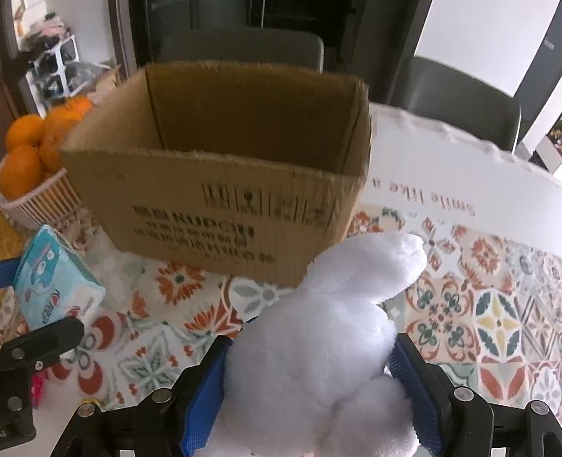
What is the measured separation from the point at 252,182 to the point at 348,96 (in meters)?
0.151

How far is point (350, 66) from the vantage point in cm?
136.7

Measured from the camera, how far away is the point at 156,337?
0.232 m

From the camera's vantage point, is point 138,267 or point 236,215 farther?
point 138,267

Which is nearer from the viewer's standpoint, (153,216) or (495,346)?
(153,216)

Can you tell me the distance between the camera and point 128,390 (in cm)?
19.9

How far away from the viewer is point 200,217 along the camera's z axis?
0.651 ft

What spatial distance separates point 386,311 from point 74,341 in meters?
0.263

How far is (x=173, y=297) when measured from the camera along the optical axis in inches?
10.13

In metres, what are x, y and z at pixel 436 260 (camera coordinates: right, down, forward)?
(0.184, 0.034, 0.297)

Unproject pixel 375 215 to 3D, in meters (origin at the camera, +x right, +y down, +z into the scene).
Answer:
(0.115, -0.018, 0.331)

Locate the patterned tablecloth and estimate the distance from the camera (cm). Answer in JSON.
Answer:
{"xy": [513, 307], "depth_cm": 25.9}

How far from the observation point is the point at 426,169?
0.399 m

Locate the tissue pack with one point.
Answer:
(56,280)

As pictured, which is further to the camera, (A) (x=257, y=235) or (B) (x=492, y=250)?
(B) (x=492, y=250)

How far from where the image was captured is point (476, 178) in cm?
40.5

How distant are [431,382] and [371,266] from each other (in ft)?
0.173

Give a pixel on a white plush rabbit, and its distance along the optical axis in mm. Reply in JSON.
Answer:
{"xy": [330, 362], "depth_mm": 84}

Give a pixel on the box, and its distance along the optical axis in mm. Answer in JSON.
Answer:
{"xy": [225, 206], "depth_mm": 182}

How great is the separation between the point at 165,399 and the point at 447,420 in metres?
0.082

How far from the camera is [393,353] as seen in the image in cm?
9.2
